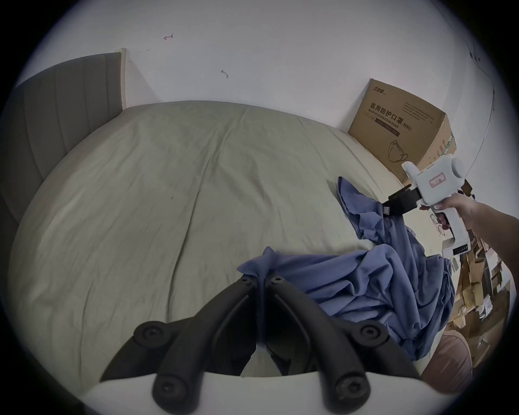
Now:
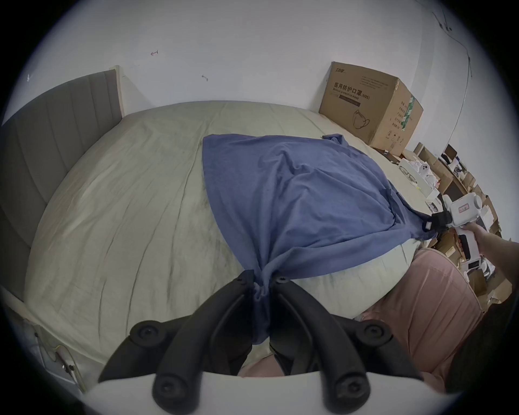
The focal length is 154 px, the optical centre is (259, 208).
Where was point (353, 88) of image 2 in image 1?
[393, 113]
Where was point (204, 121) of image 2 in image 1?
[215, 133]
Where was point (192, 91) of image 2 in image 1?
[207, 89]
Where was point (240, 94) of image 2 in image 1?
[264, 99]
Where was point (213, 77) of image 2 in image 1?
[234, 75]
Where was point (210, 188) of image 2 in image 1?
hidden
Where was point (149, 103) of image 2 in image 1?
[155, 97]
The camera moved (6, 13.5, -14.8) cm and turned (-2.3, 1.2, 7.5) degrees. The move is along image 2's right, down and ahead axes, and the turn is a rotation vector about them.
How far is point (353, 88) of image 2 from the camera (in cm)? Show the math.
In image 1: (393, 113)
Lens distortion: too large to triangulate
Depth by eye: about 70.0 cm
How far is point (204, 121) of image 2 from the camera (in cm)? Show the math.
In image 1: (215, 133)
Lens distortion: too large to triangulate
Depth by eye: about 50.5 cm
